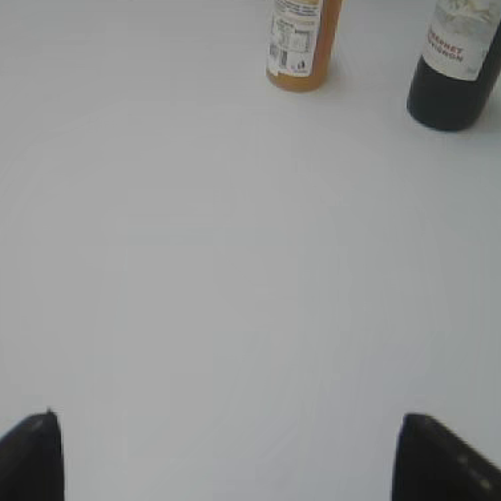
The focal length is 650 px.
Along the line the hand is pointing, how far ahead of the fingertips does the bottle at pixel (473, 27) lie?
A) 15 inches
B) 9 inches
A)
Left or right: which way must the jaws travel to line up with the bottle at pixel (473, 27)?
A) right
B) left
A)
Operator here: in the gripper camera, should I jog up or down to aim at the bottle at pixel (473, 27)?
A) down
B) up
B)
